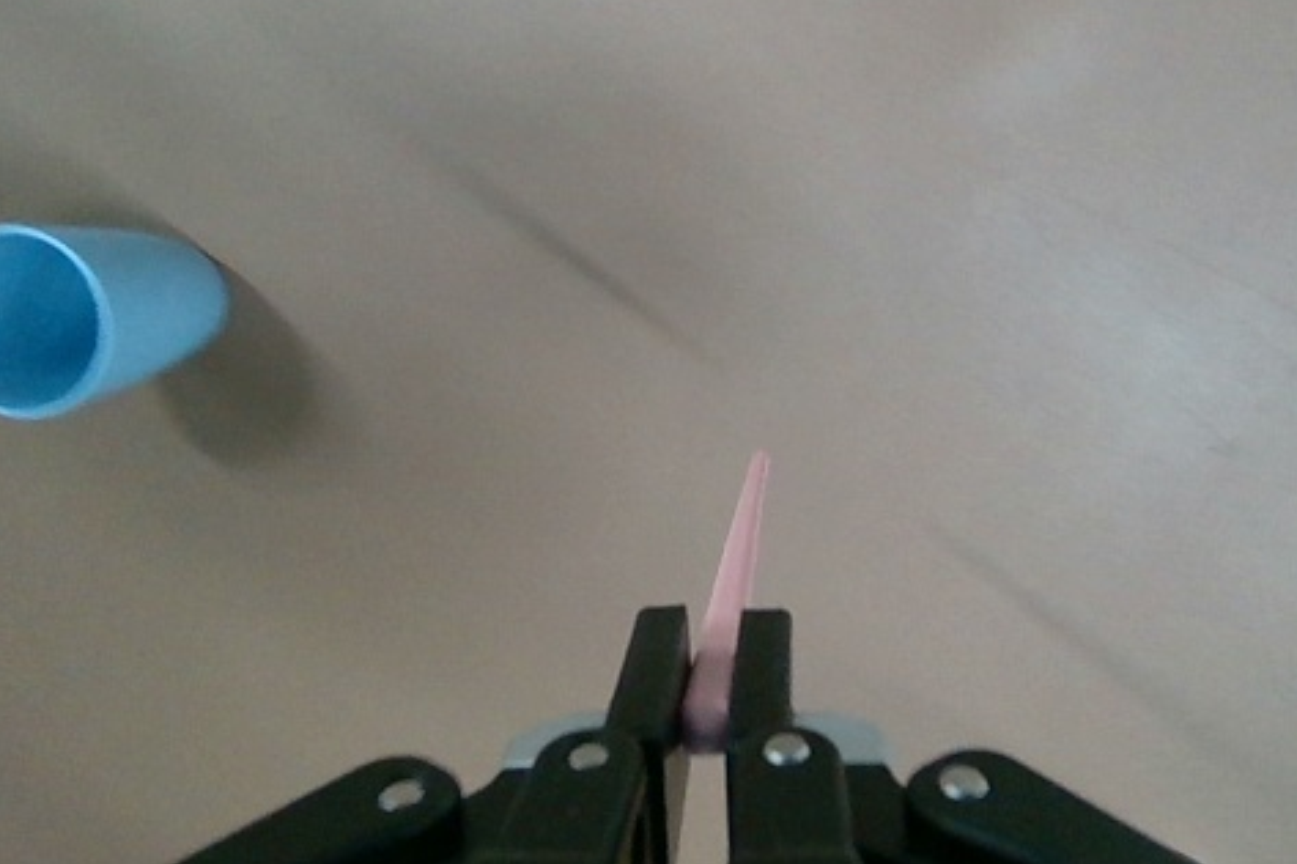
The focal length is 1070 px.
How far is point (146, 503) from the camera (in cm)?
53.3
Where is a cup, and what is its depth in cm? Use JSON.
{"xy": [45, 319], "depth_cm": 47.7}
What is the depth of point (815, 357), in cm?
50.2
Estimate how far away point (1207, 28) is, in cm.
47.5
